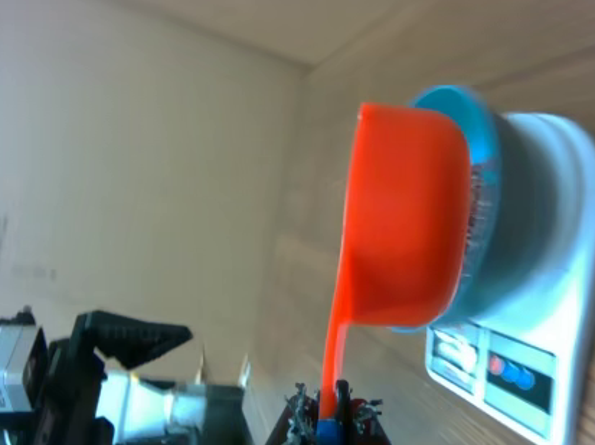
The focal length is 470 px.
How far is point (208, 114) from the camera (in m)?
0.996
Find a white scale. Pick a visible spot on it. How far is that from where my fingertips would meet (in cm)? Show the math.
Where the fingertips would meet: pixel (341, 421), depth: about 9.5 cm
White scale: pixel (507, 359), depth: about 32.7 cm
Ahead = object depth - fingertip depth = 32.7 - 9.5 = 23.2 cm
Right of the fingertips: about 11.6 cm
Down from the fingertips: about 4.2 cm
Total distance = sqrt(ahead^2 + right^2 + down^2) = sqrt(23.2^2 + 11.6^2 + 4.2^2) = 26.3 cm
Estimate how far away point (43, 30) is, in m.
0.855
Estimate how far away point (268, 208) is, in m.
1.085
